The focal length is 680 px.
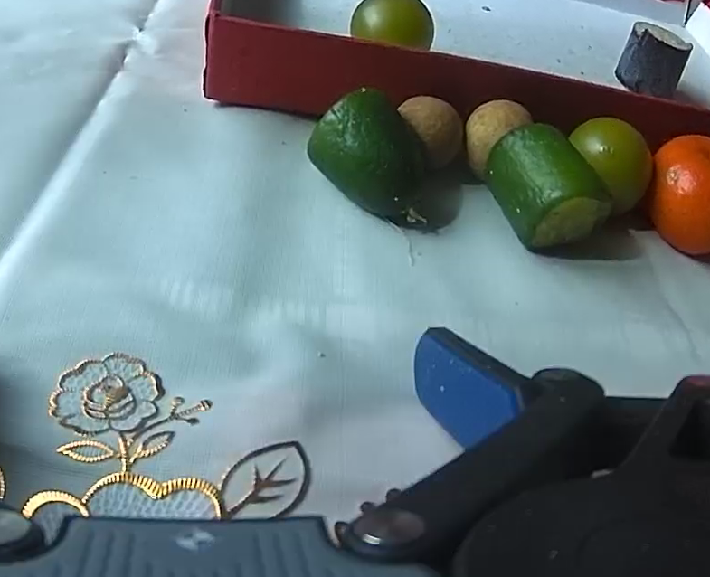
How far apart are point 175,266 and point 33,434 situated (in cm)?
6.2

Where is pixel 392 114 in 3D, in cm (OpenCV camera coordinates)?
(1.2, -5.2, 20.2)

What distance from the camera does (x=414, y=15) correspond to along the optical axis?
0.251 meters

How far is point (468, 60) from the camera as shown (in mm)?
220

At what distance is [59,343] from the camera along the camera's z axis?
0.148 metres

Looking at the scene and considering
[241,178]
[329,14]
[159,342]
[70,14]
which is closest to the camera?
[159,342]

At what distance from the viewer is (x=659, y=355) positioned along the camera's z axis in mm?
187

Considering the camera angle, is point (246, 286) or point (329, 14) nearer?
point (246, 286)

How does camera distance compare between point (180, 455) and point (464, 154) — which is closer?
point (180, 455)

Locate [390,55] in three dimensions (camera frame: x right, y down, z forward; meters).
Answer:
(0.014, -0.077, 0.218)

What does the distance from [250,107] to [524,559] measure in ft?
0.673

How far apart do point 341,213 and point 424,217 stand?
0.088 ft

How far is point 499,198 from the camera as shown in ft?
0.695

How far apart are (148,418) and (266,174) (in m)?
0.098

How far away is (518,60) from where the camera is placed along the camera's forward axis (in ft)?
1.005

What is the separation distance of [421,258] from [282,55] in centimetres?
8.5

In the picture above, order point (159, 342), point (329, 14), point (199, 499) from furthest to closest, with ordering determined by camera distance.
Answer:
point (329, 14) > point (159, 342) > point (199, 499)

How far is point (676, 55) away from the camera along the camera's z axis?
0.290m

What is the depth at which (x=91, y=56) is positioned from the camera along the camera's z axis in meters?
0.243

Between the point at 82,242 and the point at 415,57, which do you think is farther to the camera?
the point at 415,57

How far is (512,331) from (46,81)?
0.187 m

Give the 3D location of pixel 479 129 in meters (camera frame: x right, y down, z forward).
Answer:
(0.043, -0.051, 0.217)

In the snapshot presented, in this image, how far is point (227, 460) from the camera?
138 millimetres
